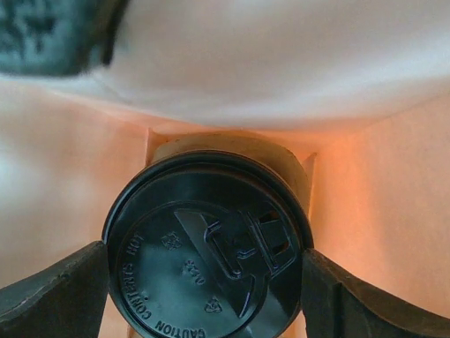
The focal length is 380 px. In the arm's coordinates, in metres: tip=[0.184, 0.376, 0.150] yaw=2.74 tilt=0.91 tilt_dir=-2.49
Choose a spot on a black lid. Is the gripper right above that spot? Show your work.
Black lid: pixel (207, 238)
Spot straight below the gripper: (203, 251)
Offset right in the picture ≈ -0.001 m
Offset up in the picture ≈ 0.006 m
Picture right, in the arm's axes = (cos(yaw), sin(yaw)) = (cos(2.74), sin(2.74)) = (-0.920, 0.391)
Picture up, in the arm's axes = (-sin(yaw), cos(yaw)) = (-0.391, -0.920)
Move = offset right × picture right + offset up × picture up = -0.001 × (-0.920, 0.391) + 0.006 × (-0.391, -0.920) = (-0.001, -0.006) m
Target = tip + move = (0.184, 0.376) + (-0.001, -0.006) = (0.183, 0.370) m
Distance to move = √((-0.001)² + (-0.006)²) = 0.006 m
Lined up (within 0.02 m)? 0.006 < 0.02, so yes
